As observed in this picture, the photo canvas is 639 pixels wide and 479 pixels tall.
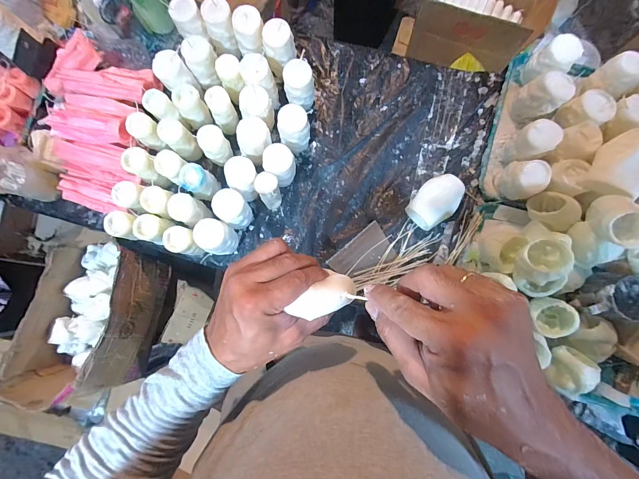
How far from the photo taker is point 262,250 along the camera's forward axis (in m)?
0.280

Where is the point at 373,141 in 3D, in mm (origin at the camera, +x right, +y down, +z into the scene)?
(123, -223, 683)

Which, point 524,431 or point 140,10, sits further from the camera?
point 140,10

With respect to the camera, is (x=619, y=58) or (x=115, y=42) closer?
(x=619, y=58)

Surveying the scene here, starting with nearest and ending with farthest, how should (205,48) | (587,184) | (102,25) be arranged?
(587,184) < (205,48) < (102,25)

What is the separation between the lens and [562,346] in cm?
56.6

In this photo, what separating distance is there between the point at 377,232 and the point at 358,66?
1.286ft

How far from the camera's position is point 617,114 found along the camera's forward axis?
57.9 cm

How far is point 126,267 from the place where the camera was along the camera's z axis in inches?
28.52

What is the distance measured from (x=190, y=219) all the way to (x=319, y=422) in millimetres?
464

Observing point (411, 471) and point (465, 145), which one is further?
point (465, 145)

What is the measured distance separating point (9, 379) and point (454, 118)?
3.908 feet

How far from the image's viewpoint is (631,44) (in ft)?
4.124

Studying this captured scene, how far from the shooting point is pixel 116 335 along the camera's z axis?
69.0 centimetres

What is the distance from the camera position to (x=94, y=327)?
2.557ft

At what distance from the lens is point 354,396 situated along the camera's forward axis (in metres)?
0.266

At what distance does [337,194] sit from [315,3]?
1.266 meters

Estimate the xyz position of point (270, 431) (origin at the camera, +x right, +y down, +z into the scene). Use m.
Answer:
(-0.040, 0.157, 0.245)

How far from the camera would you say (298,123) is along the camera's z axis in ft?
1.936

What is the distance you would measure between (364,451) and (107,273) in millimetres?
844

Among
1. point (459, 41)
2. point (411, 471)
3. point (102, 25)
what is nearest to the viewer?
point (411, 471)

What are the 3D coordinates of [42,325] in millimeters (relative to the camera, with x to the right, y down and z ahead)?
(-689, 213, 749)

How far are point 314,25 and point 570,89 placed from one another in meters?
1.293
